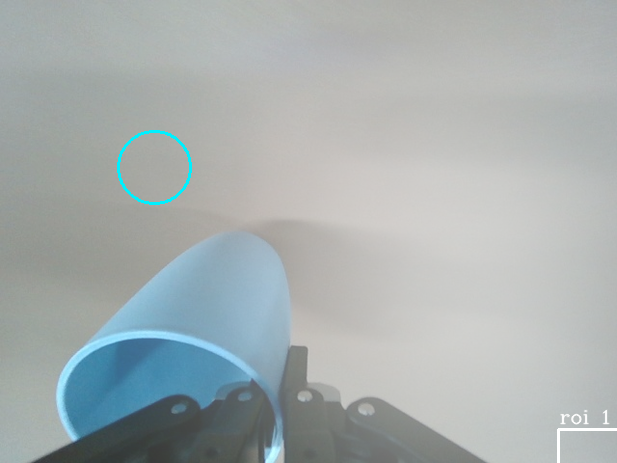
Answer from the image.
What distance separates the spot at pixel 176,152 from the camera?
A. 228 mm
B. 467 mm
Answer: A
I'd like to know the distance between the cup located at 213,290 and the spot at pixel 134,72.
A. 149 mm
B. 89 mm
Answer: A
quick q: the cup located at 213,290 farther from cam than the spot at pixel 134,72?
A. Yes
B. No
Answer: B
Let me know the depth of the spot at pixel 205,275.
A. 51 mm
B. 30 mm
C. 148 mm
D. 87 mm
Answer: C
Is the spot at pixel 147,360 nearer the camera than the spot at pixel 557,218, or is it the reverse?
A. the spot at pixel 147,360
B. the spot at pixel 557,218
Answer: A
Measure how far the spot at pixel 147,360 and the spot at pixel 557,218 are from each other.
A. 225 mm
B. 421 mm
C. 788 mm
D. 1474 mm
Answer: A
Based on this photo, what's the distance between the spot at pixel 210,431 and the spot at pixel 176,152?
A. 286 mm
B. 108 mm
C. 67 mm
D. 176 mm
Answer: D
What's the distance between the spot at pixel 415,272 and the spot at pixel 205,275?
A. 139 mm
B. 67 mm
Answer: A
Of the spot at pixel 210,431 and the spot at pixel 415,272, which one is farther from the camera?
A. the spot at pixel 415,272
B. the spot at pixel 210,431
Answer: A
